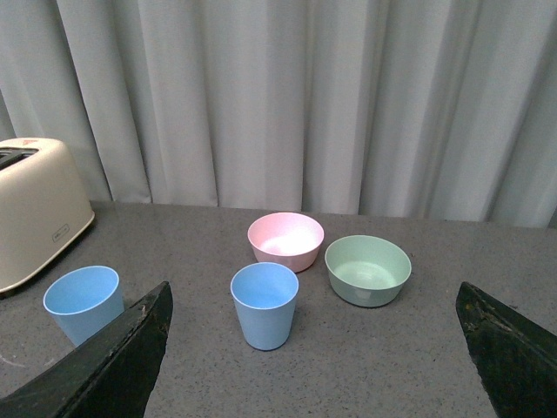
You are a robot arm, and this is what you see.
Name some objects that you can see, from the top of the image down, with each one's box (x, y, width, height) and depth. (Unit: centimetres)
- gray curtain: [0, 0, 557, 227], 58.3 cm
- cream toaster: [0, 138, 94, 156], 52.4 cm
- pink bowl: [247, 212, 77, 61], 59.4 cm
- green bowl: [325, 235, 87, 72], 53.2 cm
- blue plastic cup: [231, 262, 68, 89], 43.9 cm
- blue plastic cup: [44, 266, 80, 81], 41.2 cm

